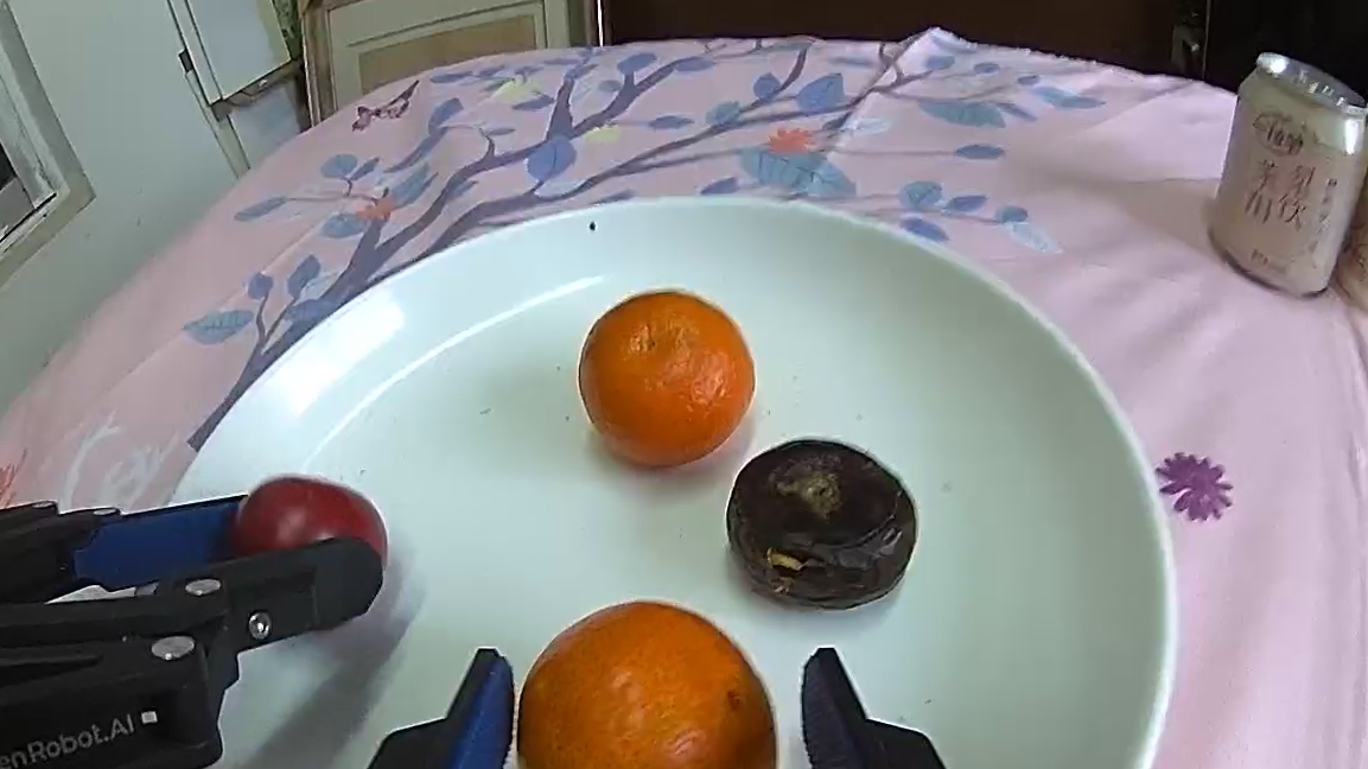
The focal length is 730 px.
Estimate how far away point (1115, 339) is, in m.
0.212
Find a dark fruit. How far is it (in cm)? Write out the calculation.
Pixel: (824, 527)
Edges: (727, 524), (916, 524)
Size in the image = 916 − 727 = 189 px
Actual size ≈ 4.1 cm
Depth = focal length × actual size / size in the image = 730 × 4.1 / 189 = 15.8 cm
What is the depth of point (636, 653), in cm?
11.1
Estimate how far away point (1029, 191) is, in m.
0.275
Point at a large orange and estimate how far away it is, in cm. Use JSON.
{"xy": [646, 725], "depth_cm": 10.4}
